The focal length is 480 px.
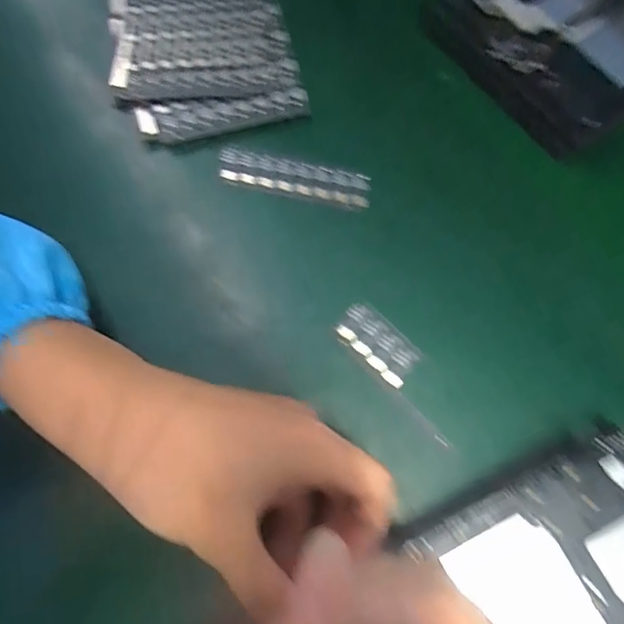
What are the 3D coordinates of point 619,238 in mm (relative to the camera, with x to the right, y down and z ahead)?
(253, -61, 400)

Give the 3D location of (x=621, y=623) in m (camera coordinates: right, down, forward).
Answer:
(0.139, 0.140, 0.218)

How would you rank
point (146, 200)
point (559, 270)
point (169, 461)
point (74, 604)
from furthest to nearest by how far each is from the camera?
point (559, 270), point (146, 200), point (74, 604), point (169, 461)

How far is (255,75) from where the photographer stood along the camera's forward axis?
12.75 inches

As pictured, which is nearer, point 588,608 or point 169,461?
point 169,461

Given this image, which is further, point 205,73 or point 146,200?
point 146,200

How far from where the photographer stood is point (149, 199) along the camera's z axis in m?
0.371

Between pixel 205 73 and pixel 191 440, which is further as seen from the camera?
pixel 205 73

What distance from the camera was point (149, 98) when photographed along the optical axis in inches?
12.84

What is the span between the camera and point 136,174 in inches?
13.64

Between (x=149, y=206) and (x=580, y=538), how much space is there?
13.79 inches

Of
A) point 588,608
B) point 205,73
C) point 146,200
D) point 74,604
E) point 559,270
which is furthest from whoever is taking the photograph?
point 559,270

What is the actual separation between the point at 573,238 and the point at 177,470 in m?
0.360

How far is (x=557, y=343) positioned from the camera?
446mm

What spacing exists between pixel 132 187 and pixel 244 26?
13.9 cm

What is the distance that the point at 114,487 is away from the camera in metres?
0.193

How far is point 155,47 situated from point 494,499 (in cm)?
35.1

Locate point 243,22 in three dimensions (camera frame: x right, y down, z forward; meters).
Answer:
(-0.048, -0.202, 0.338)

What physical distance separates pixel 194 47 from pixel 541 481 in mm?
337

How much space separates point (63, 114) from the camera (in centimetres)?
32.6

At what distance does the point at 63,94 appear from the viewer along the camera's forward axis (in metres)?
0.327

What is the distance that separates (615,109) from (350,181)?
6.94 inches

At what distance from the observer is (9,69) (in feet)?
1.143
